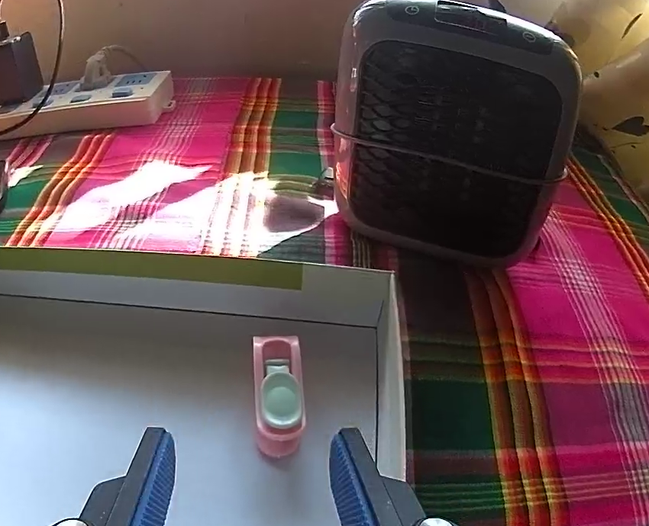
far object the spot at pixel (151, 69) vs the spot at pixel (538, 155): The spot at pixel (151, 69)
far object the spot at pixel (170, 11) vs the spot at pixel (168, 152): The spot at pixel (170, 11)
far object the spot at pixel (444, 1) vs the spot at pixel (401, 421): The spot at pixel (444, 1)
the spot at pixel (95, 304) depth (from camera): 20.8cm
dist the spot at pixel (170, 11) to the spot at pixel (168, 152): 23.6cm
